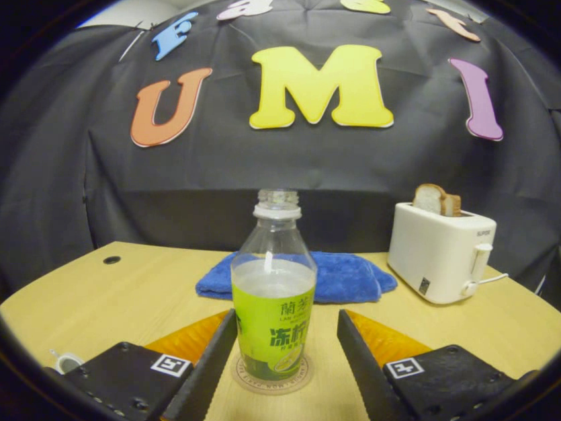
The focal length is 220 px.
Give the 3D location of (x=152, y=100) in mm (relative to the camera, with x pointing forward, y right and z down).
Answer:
(574, -434, -442)

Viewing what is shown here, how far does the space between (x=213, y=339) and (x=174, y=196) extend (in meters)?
0.569

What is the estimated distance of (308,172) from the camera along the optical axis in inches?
22.64

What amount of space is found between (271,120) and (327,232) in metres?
0.382

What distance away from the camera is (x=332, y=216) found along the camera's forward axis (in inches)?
23.11

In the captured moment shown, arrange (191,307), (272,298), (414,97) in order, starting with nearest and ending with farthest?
(272,298)
(191,307)
(414,97)

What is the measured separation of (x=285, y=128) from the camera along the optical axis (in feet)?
1.852

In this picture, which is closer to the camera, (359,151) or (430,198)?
(430,198)

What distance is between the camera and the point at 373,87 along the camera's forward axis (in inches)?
19.70

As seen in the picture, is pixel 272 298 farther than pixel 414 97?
No

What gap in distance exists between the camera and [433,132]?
480 millimetres

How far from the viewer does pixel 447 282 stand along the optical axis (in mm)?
272

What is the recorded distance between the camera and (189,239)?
1.986 ft

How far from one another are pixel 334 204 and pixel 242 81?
502mm

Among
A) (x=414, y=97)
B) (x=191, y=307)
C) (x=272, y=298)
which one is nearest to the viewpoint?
(x=272, y=298)

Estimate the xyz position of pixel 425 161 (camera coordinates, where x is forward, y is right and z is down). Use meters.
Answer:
(0.506, 0.396, -0.168)

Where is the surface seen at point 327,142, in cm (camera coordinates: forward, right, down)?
(55.8, 12.3, -20.9)

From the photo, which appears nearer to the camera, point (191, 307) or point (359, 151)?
point (191, 307)

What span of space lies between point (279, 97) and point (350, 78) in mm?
217

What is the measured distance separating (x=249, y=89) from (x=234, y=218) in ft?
1.439

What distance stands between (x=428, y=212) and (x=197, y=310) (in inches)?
17.09

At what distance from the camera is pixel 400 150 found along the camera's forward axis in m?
0.519

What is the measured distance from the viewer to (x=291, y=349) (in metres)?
0.134
